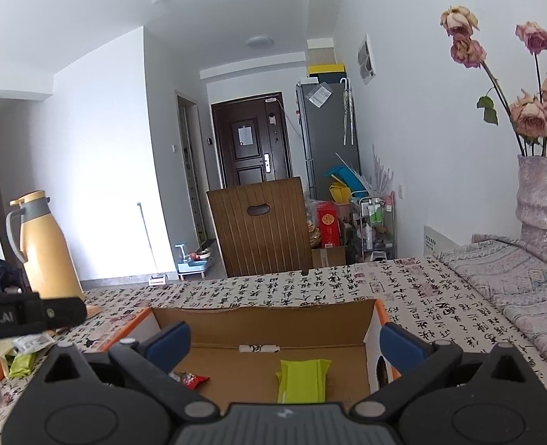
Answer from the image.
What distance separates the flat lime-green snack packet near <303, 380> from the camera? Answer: 24.4cm
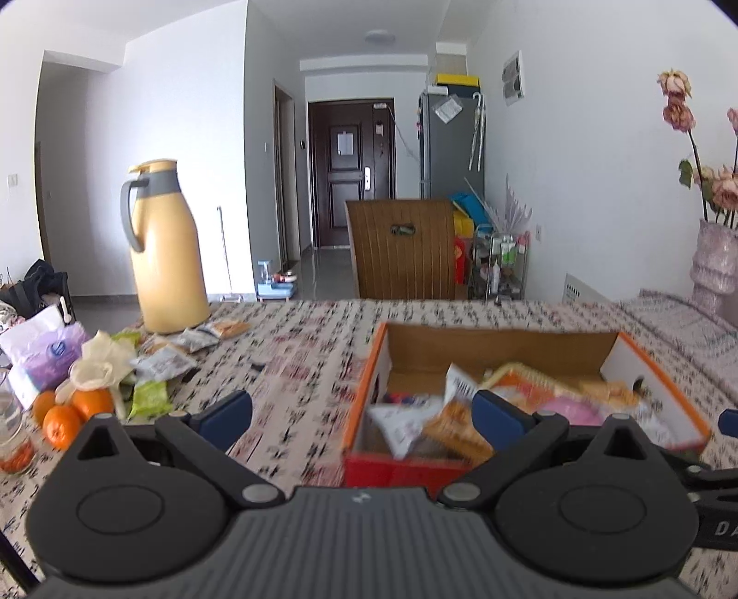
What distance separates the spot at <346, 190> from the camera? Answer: 445.2cm
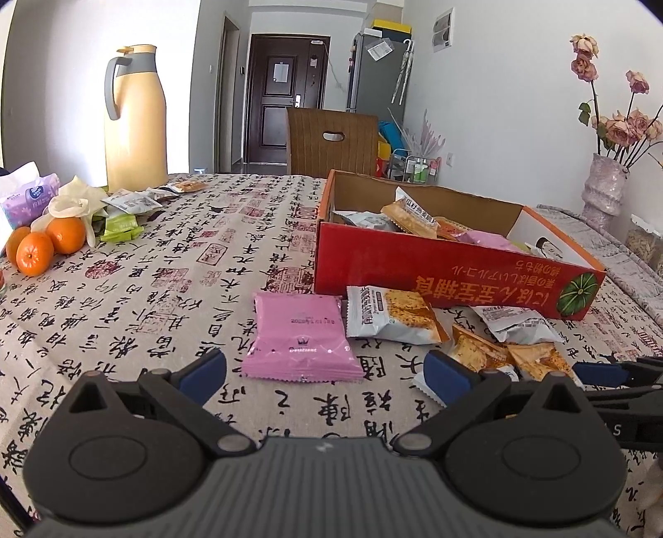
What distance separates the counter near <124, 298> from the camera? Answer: 23.6cm
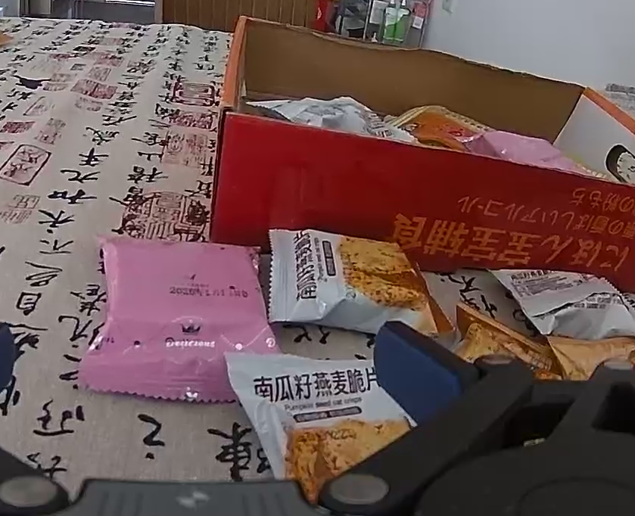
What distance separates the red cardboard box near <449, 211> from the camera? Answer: 26.7cm
